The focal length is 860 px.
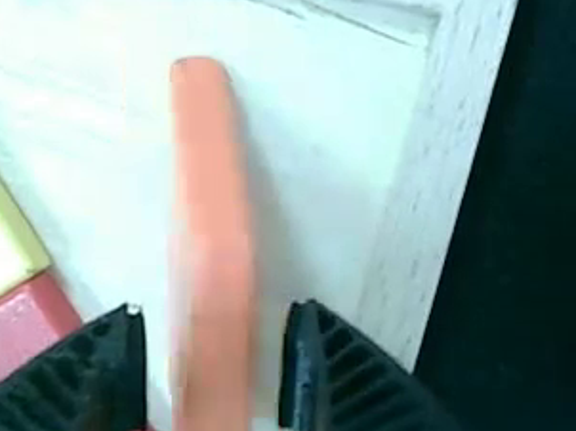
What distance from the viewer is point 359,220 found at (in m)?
0.14

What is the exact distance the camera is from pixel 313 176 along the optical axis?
0.14m

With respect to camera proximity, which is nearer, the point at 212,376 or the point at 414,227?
the point at 212,376

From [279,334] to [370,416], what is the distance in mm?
40

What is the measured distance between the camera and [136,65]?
13.9 cm

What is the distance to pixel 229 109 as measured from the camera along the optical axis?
0.13 metres

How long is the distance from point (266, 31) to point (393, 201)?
3.3cm

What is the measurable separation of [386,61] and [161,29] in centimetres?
3.6

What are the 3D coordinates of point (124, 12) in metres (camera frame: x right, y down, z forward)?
(-0.026, -0.033, 0.138)

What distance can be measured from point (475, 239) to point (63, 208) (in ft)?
0.22

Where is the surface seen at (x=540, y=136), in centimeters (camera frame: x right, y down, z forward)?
(3.8, -1.2, 13.7)

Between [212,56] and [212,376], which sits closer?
[212,376]

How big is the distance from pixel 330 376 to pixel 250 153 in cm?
4.1

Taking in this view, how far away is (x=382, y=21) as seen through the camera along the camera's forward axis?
13.5 cm

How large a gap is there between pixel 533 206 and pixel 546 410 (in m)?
0.03

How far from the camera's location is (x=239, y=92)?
13.8 centimetres

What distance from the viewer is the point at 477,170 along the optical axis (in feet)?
0.45

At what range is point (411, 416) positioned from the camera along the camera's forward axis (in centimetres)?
10.8

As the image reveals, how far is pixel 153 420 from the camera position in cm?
14.8

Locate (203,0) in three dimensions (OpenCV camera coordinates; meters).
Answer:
(-0.013, -0.034, 0.136)
